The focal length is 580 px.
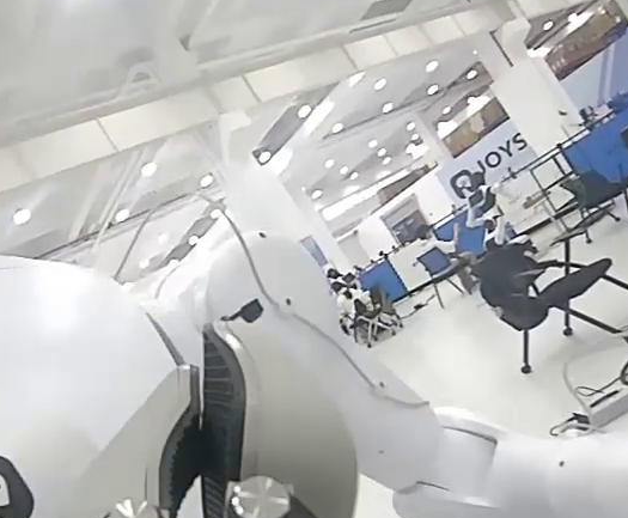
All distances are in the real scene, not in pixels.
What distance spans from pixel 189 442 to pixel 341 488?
3.1 cm

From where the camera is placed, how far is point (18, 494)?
0.638 feet

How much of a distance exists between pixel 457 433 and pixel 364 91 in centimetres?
662.6

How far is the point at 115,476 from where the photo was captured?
8.9cm

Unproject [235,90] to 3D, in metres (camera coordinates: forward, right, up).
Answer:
(6.003, -0.751, 1.646)

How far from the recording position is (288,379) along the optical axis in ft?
0.355

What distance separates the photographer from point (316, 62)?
6446 mm

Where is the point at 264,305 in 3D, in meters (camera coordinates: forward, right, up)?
(0.374, -0.028, -0.030)

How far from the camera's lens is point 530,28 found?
23.233 ft

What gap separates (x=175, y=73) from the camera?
5439 millimetres

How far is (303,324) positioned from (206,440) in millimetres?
279

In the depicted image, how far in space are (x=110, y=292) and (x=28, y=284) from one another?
49mm

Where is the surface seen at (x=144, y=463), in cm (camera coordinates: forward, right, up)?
(9.3, -2.8, -3.5)

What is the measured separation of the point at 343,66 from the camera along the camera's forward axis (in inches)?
257.24

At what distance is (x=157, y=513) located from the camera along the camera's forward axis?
3.05 inches

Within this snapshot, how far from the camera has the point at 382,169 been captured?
7.105m
